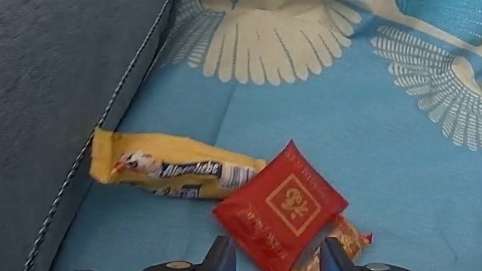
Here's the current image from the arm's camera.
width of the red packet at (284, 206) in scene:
5 centimetres.
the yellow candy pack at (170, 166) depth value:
23 centimetres.
